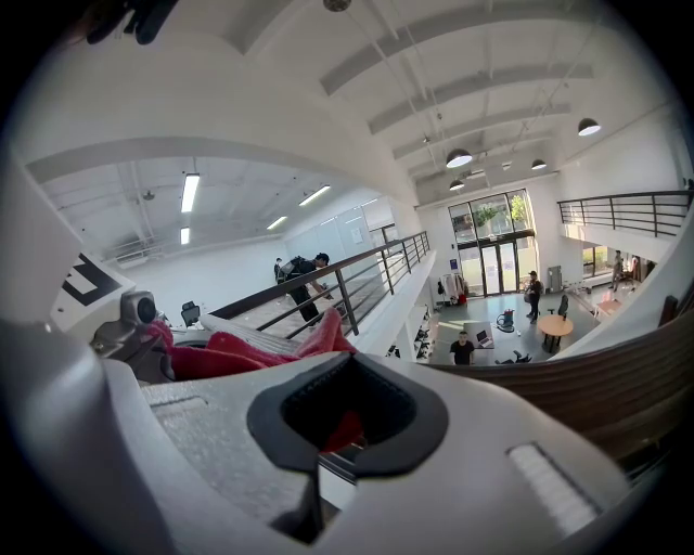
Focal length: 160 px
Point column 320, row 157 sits 153.1 cm from the camera.
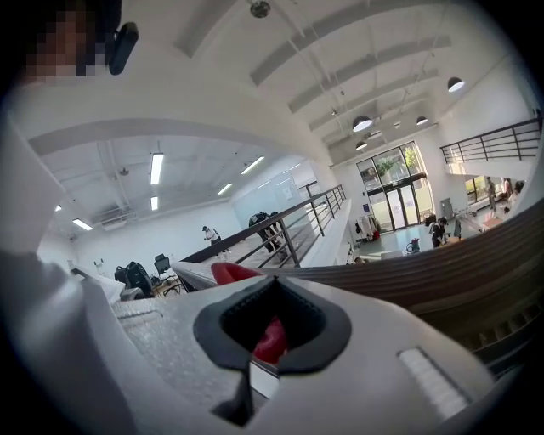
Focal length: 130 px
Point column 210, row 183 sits 577.4 cm from the camera.
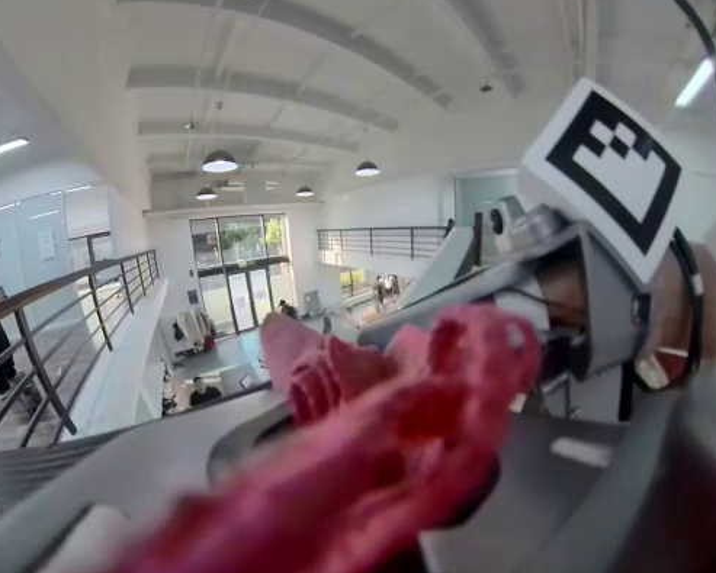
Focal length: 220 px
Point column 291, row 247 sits 764.2 cm from the camera.
